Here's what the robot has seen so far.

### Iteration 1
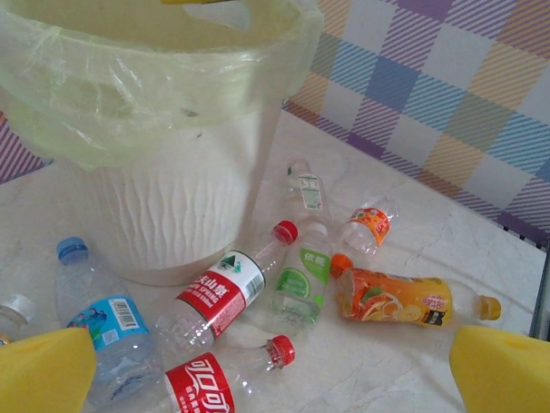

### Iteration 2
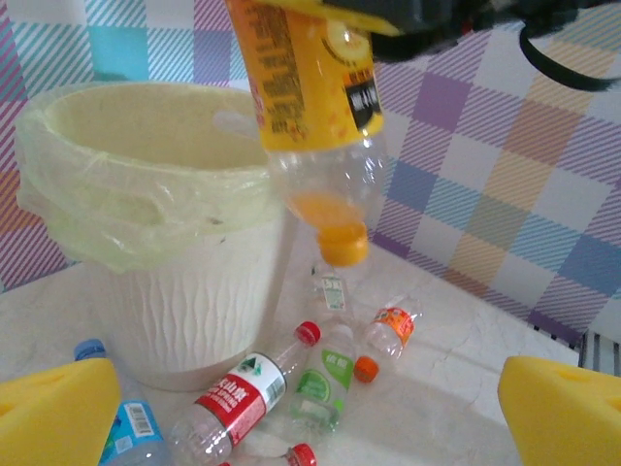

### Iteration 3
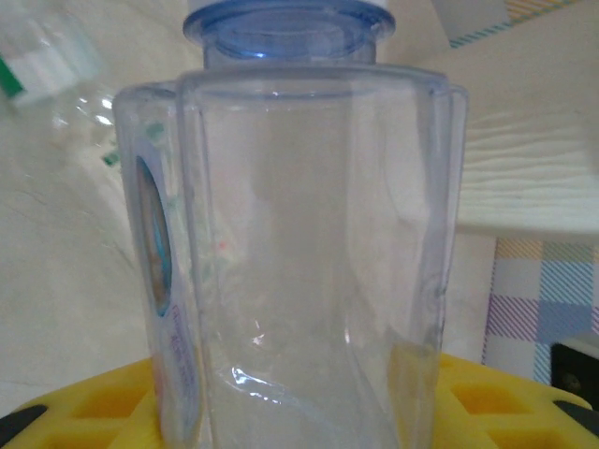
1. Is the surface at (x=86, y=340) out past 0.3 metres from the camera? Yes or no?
no
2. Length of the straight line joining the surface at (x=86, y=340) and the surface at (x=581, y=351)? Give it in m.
Straight line: 0.259 metres.
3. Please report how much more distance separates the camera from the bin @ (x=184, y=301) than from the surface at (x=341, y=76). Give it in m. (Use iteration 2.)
My estimate is 0.200 metres.
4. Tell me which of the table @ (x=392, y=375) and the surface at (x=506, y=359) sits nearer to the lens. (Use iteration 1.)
The surface at (x=506, y=359) is closer to the camera.
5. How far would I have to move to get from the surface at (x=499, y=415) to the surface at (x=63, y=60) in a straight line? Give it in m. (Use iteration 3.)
0.217 metres
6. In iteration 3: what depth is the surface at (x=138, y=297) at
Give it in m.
0.204 metres from the camera.
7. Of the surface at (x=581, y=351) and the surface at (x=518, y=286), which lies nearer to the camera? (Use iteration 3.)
The surface at (x=581, y=351) sits closer.
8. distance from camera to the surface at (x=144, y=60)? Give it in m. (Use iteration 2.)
0.578 metres.
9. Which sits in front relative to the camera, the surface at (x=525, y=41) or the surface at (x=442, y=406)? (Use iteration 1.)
Closer: the surface at (x=442, y=406)
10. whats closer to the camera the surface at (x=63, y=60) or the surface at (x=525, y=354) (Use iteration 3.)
The surface at (x=63, y=60) is nearer.
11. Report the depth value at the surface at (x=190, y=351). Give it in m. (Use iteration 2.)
Somewhere near 0.412 metres.
